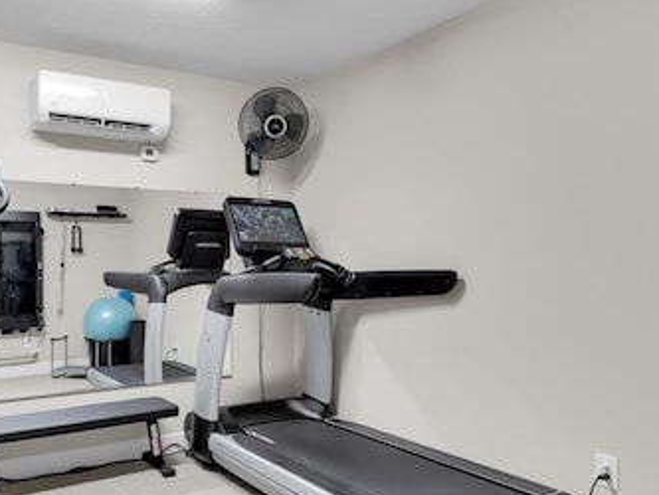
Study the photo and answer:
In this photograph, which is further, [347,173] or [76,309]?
[347,173]

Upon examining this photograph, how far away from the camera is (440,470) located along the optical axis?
9.50ft

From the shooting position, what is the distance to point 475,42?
3.14m

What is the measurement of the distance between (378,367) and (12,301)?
2.14 metres

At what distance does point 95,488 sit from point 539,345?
7.41 feet

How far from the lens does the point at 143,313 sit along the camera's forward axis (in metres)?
3.45

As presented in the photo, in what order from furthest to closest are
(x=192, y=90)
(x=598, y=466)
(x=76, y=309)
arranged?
(x=192, y=90) → (x=76, y=309) → (x=598, y=466)

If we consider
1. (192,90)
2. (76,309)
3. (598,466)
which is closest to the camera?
(598,466)

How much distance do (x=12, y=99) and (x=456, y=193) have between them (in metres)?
2.47

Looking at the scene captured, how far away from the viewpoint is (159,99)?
11.2ft

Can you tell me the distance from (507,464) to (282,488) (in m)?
1.06

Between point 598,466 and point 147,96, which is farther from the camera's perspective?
point 147,96

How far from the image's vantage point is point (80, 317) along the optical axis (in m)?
3.24

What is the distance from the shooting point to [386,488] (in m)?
2.62

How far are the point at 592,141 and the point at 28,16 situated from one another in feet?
8.76

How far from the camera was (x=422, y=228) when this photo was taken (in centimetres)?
340

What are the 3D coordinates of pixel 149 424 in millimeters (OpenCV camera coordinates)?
(-1027, 1008, 3200)

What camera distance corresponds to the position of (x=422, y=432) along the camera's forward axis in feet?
10.9

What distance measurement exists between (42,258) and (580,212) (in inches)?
106

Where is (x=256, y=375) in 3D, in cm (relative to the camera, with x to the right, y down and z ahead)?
(-53, 89, 408)

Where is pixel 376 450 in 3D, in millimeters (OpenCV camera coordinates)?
(216, 1037, 3117)

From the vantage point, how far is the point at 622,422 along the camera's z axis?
2.59 metres

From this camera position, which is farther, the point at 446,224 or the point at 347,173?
the point at 347,173
